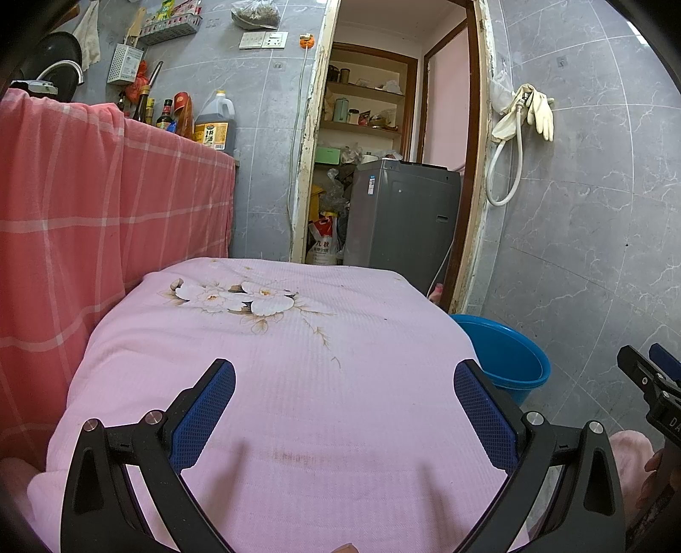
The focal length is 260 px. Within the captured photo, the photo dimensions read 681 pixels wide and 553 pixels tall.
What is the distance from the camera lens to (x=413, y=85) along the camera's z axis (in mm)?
1706

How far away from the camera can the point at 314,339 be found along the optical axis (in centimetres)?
24.4

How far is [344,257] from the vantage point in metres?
1.762

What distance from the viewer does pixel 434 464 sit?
0.129 meters

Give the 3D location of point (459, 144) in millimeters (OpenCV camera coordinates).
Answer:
(711, -860, 1290)

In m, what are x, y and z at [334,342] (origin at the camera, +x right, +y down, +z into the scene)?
(-0.007, 0.053, 0.244)

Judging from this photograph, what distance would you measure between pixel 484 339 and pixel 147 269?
72.1 centimetres

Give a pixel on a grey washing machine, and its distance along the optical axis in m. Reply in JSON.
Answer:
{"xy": [400, 221], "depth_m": 1.284}

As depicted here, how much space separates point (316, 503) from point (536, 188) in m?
1.093

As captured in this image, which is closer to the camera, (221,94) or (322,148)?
(221,94)

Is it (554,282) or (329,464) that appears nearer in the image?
(329,464)

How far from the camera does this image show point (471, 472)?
4.81 inches

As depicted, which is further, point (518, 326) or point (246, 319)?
point (518, 326)

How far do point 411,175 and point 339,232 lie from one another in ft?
2.460

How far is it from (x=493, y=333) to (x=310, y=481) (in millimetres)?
576

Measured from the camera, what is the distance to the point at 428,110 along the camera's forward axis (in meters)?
1.636

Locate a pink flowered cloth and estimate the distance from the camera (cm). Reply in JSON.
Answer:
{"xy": [323, 383], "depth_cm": 19.3}

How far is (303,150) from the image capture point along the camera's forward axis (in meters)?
0.784

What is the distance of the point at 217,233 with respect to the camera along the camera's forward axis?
0.653 meters
